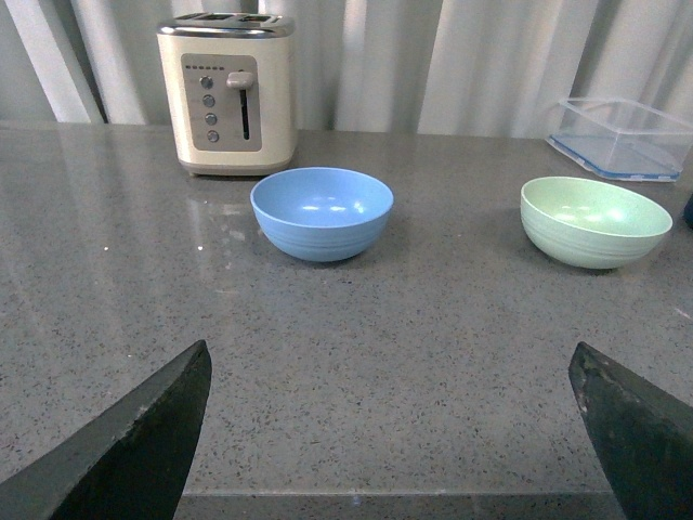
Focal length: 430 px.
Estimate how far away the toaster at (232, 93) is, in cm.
50.1
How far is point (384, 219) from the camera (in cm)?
38.6
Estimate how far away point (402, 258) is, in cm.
42.4
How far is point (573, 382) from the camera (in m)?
0.100
